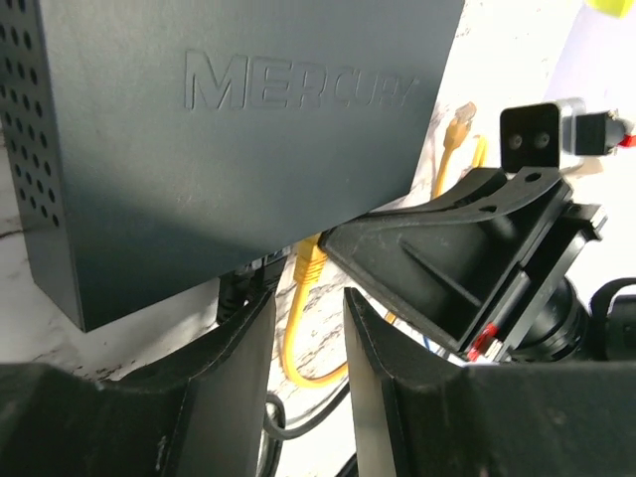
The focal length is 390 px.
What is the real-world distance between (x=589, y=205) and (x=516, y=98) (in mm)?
289

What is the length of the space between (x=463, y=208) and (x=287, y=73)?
4.80 inches

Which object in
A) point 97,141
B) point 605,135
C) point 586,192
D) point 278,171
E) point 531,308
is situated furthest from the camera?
point 586,192

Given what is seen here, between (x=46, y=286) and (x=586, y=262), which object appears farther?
(x=586, y=262)

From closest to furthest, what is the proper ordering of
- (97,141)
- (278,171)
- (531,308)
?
(97,141) → (278,171) → (531,308)

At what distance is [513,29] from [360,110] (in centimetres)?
26.7

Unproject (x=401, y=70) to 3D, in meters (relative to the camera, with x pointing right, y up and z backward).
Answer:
(0.030, 0.063, -0.141)

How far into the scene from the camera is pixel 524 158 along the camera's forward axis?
236 mm

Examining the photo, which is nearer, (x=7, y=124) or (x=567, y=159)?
(x=7, y=124)

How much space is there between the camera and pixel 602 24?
52.0 centimetres

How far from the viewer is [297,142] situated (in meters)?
0.111

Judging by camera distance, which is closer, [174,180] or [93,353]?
[174,180]

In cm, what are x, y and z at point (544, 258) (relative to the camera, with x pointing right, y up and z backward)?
(10.8, -0.8, -18.7)

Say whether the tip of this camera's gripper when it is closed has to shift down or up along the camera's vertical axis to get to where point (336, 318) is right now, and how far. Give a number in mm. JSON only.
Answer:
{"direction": "down", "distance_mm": 30}

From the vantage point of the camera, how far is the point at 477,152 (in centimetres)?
36.7

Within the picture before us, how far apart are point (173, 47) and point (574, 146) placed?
0.223m

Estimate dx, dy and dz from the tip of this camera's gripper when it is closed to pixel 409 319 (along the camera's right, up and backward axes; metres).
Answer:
(0.048, -0.017, -0.034)

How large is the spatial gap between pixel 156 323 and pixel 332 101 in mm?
91

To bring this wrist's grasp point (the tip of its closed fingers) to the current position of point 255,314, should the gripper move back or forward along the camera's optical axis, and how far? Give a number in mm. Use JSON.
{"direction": "back", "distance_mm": 30}

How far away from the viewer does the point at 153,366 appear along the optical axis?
69 millimetres

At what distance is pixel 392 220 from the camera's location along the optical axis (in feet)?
0.558

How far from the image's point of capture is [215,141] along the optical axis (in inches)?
3.41

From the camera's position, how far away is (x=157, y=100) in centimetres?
7.2

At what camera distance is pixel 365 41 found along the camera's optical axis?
0.383 feet

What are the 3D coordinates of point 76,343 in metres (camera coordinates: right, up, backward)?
(-0.068, -0.028, -0.108)

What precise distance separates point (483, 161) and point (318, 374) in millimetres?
265

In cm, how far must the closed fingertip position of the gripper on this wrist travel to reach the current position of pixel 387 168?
6.3
